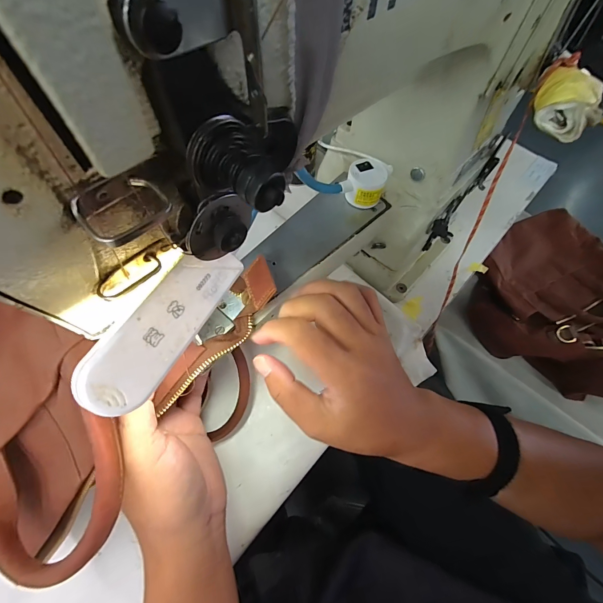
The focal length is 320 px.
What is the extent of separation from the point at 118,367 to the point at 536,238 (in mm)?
804

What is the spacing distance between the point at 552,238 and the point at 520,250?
10.4 cm

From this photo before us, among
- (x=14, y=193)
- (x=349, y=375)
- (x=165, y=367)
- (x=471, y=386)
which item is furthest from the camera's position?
(x=471, y=386)

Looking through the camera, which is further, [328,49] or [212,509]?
[212,509]

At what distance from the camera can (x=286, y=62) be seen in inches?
3.95

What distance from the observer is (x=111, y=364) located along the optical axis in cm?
11.0

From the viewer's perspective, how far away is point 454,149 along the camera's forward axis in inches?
10.49

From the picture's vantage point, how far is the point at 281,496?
31.3 centimetres

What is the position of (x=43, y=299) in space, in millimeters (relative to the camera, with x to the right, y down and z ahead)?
(-78, -1, 102)

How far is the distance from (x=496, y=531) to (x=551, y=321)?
13.98 inches

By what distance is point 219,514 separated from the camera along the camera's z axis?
0.232 metres

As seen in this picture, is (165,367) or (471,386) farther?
(471,386)

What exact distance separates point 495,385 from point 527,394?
0.186 ft

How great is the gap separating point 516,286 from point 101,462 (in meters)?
0.686

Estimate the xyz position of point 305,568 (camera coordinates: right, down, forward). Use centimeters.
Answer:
(0.7, 33.8, 40.3)

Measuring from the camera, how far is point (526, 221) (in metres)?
0.665

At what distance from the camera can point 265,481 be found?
0.322 metres

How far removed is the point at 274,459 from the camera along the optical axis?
339mm

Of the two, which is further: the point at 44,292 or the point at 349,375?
the point at 349,375

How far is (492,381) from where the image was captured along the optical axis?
25.10 inches

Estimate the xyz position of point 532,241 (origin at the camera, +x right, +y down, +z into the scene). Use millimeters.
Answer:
(500, -130, 647)

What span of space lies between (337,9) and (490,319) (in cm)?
62.7

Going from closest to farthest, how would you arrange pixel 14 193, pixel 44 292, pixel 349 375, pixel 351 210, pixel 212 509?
pixel 14 193, pixel 44 292, pixel 349 375, pixel 212 509, pixel 351 210
